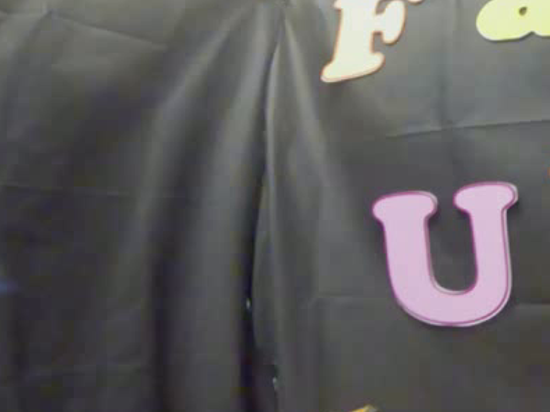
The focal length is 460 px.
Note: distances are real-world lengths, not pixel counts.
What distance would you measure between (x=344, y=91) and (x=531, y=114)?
519 mm

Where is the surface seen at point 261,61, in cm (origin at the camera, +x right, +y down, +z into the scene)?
(-7.8, -48.1, 133.4)

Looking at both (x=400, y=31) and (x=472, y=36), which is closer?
(x=472, y=36)

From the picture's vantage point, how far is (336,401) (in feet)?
3.119

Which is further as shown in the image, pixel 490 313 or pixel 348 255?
pixel 348 255

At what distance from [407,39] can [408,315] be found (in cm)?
76.3

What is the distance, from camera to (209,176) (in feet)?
3.821

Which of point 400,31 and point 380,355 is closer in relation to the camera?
point 380,355

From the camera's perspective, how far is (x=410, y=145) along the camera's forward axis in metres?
0.976

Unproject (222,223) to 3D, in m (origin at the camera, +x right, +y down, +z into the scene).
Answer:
(-0.134, 0.046, 1.140)

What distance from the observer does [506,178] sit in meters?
0.793

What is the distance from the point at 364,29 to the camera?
1.175 metres

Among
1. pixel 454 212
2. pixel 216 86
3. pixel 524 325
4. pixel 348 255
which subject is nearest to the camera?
pixel 524 325

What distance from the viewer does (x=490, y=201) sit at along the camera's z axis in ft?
2.635

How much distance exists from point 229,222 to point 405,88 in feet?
1.837

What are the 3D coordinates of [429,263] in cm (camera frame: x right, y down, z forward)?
(30.9, 13.5, 87.7)

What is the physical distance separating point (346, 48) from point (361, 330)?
843 mm

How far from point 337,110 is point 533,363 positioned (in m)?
0.838

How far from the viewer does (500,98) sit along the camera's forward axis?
33.01 inches

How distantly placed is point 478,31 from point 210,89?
2.326 feet

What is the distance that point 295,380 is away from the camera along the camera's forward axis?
0.985 metres

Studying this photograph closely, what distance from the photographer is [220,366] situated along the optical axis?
100.9 cm

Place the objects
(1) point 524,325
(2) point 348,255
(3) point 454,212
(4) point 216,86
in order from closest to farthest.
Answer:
(1) point 524,325
(3) point 454,212
(2) point 348,255
(4) point 216,86
